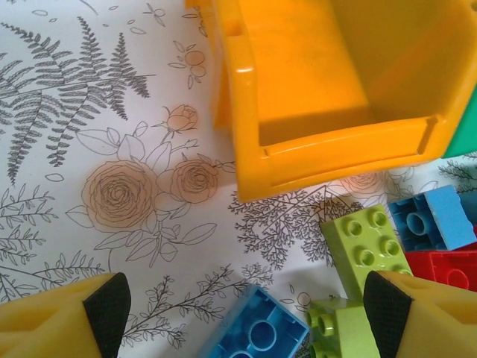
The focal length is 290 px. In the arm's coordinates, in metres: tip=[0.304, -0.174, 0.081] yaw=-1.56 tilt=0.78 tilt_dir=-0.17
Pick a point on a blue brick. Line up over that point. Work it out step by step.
Blue brick: pixel (257, 332)
Going straight down, the gripper lands at: (224, 281)
Offset right in the picture: about 0.014 m
Offset up in the picture: about -0.022 m
Picture right, in the arm's axes = (cos(yaw), sin(yaw)) = (cos(-1.56), sin(-1.56)) = (0.011, -1.000)
Picture up, in the arm's axes = (-sin(yaw), cos(yaw)) = (1.000, 0.011)
Move = offset right * picture right + offset up * picture up = 0.014 * (0.011, -1.000) + (-0.022) * (1.000, 0.011) = (-0.022, -0.014) m
Target = tip + move = (0.304, -0.174) + (-0.022, -0.014) = (0.282, -0.188) m
Length of the move = sqrt((-0.022)^2 + (-0.014)^2) = 0.026 m
Lined up before moving (within 0.02 m)? 0.026 >= 0.02, so no
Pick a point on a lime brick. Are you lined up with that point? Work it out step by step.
Lime brick: pixel (339, 328)
Going straight down, the gripper lands at: (224, 281)
Offset right in the picture: about 0.048 m
Offset up in the picture: about -0.020 m
Picture right, in the arm's axes = (cos(yaw), sin(yaw)) = (cos(-1.56), sin(-1.56)) = (0.011, -1.000)
Picture up, in the arm's axes = (-sin(yaw), cos(yaw)) = (1.000, 0.011)
Move = offset right * picture right + offset up * picture up = 0.048 * (0.011, -1.000) + (-0.020) * (1.000, 0.011) = (-0.019, -0.048) m
Target = tip + move = (0.304, -0.174) + (-0.019, -0.048) = (0.285, -0.222) m
Length of the move = sqrt((-0.019)^2 + (-0.048)^2) = 0.052 m
Lined up (within 0.02 m)? 0.052 >= 0.02, so no
